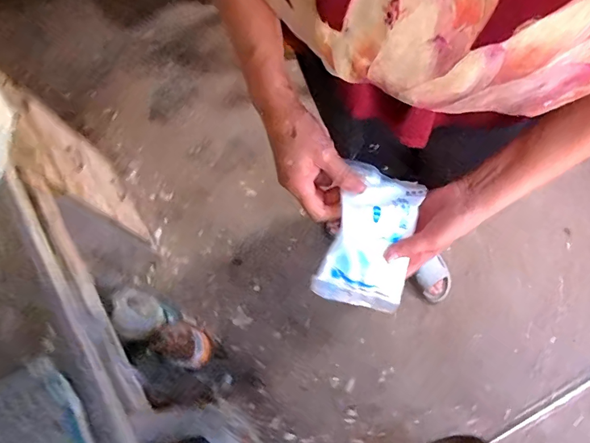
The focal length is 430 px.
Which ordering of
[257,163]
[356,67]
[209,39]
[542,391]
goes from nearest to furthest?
[356,67]
[542,391]
[257,163]
[209,39]

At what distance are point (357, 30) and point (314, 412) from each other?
3.691 ft

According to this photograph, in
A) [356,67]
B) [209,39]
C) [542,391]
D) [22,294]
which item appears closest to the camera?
[356,67]

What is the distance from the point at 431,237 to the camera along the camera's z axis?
1.519 feet

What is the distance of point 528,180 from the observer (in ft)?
1.404

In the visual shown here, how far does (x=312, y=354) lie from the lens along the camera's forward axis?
124.5 cm

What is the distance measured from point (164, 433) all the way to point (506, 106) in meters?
0.994

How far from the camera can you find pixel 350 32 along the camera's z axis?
0.322 meters

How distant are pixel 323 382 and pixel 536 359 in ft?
2.107

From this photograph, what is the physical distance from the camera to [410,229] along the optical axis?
0.483 m

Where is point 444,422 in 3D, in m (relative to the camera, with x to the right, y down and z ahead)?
(0.433, 0.582, 1.155)

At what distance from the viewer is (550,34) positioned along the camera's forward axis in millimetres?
259

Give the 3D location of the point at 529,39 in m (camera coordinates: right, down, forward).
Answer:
(0.156, -0.121, 0.266)

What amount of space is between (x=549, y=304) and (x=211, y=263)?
1.084m

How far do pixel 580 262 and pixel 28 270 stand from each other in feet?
4.596

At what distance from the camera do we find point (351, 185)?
458 mm

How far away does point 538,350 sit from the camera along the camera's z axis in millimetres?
1174

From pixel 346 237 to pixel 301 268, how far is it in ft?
2.973

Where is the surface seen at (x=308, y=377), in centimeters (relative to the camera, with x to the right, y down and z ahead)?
(4.5, 45.3, 122.8)

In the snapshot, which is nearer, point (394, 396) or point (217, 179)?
point (394, 396)

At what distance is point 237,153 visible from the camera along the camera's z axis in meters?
1.582

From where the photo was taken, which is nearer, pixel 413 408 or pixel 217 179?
pixel 413 408

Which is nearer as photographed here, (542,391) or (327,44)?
(327,44)
